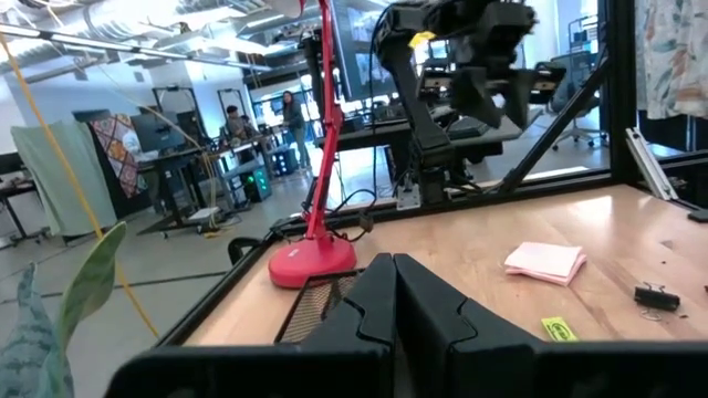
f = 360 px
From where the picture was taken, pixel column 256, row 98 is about 497 centimeters away.
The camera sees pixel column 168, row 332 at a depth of 49 centimeters.
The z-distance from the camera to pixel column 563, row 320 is 37 centimeters.
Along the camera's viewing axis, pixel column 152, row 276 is 315 centimeters out.
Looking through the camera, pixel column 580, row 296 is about 40 centimeters away.
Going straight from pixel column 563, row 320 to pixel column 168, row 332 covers 49 centimeters.
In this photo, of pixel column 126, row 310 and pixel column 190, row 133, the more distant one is pixel column 190, row 133.
